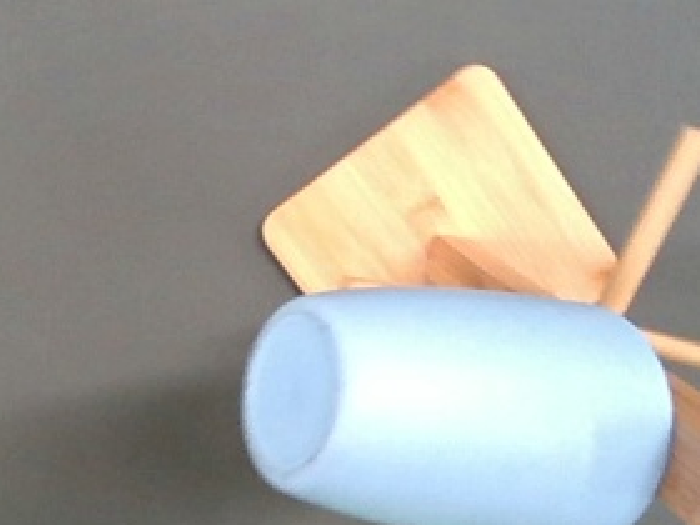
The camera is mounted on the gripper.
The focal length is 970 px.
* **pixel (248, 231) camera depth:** 22.0in
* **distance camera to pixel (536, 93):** 22.4in
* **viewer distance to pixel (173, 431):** 22.6in
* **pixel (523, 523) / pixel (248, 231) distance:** 12.6in
